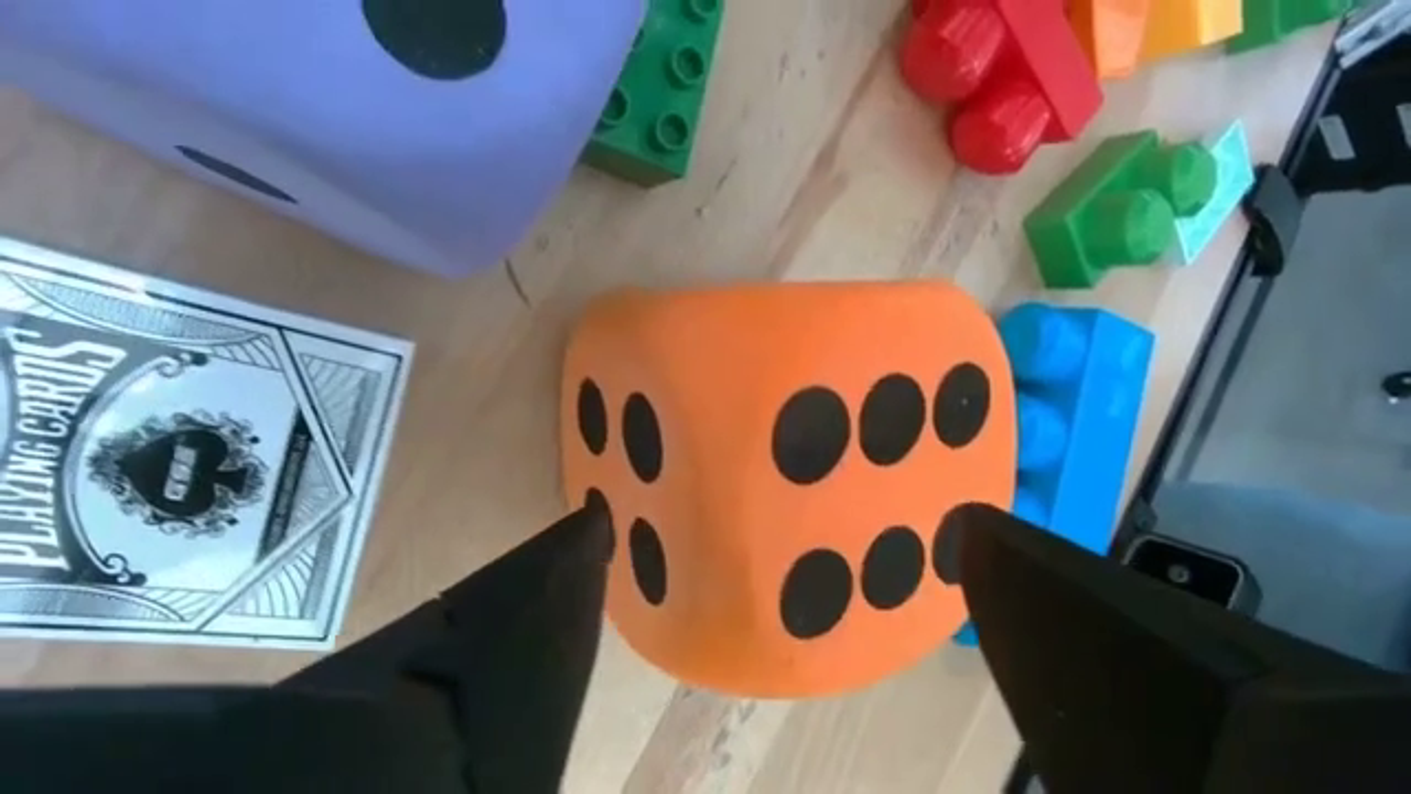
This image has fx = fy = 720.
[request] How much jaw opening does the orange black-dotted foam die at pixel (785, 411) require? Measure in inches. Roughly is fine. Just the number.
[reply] 4
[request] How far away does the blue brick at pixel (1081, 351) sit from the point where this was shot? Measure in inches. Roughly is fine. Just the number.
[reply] 9
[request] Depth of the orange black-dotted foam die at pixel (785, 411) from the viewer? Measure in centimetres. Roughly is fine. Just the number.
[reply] 12
